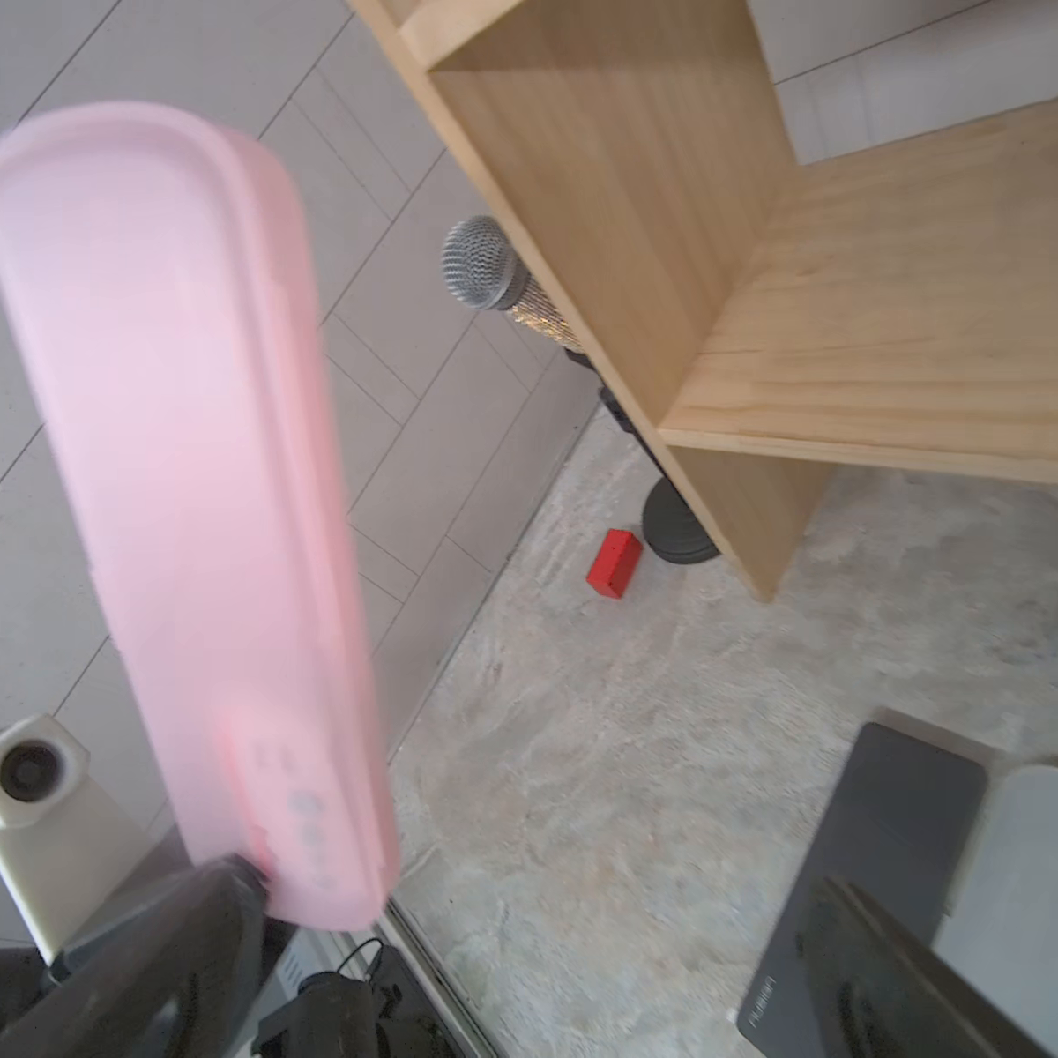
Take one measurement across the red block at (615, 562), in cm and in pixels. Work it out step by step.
Physical size ≈ 6.4 cm
Edge pixels: (601, 594), (630, 532)
Size in pixels = √((630 - 601)² + (594 - 532)²) = 68 px
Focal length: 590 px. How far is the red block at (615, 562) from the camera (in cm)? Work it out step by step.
Depth = focal length · physical size / size in pixels = 590 · 6.4 / 68 = 55.5 cm
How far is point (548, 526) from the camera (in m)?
0.71
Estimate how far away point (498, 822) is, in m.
0.57
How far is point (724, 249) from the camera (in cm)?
35.7
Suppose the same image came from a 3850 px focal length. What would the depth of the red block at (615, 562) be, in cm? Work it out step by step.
Depth = focal length · physical size / size in pixels = 3850 · 6.4 / 68 = 362.4 cm
